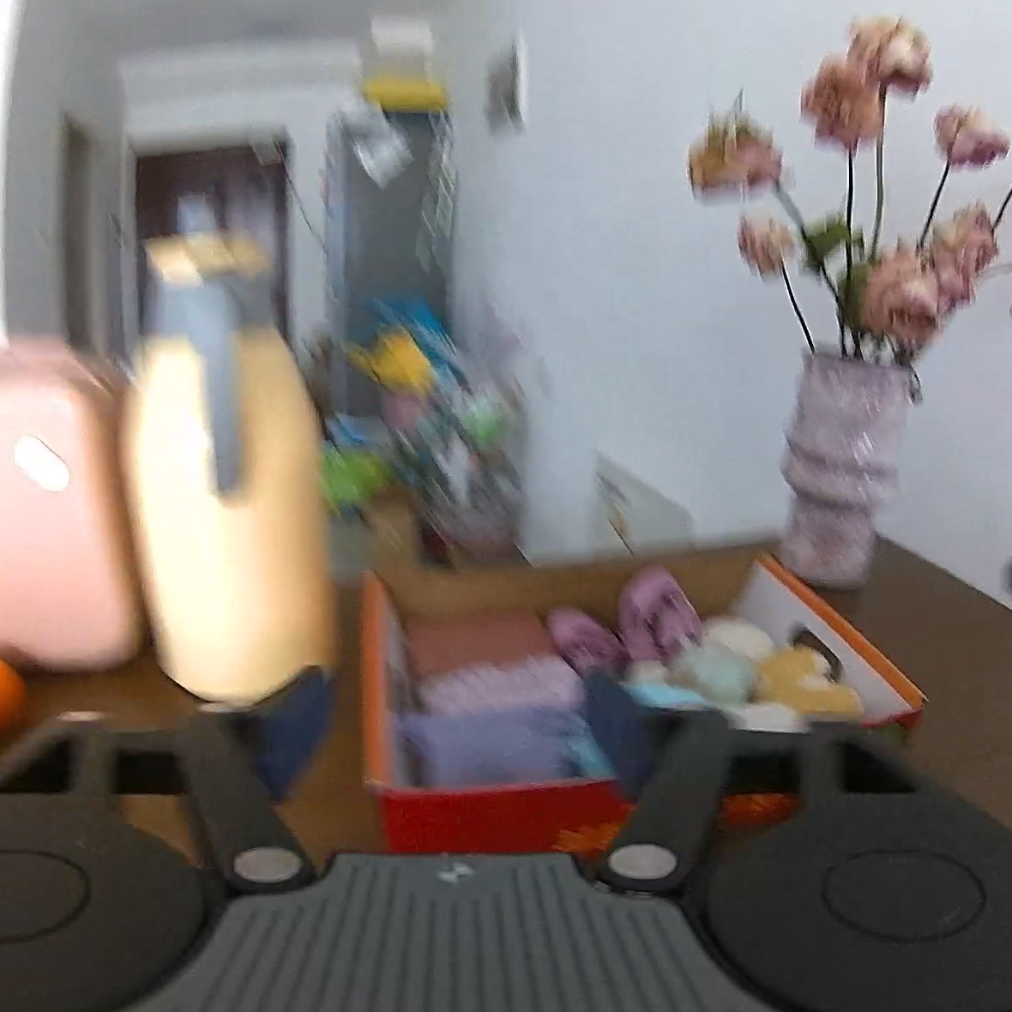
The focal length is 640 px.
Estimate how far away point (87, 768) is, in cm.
7.5
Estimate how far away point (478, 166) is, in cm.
230.8
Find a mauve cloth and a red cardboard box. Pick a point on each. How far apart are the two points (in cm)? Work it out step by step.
Mauve cloth: pixel (521, 745), depth: about 33.4 cm
Red cardboard box: pixel (574, 815), depth: about 28.2 cm
Gap in the image plane: about 2.8 cm
Depth gap = 33.4 - 28.2 = 5.2 cm
Total distance = sqrt(gap in the image plane^2 + depth gap^2) = sqrt(2.8^2 + 5.2^2) = 5.9 cm
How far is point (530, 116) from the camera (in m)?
1.757
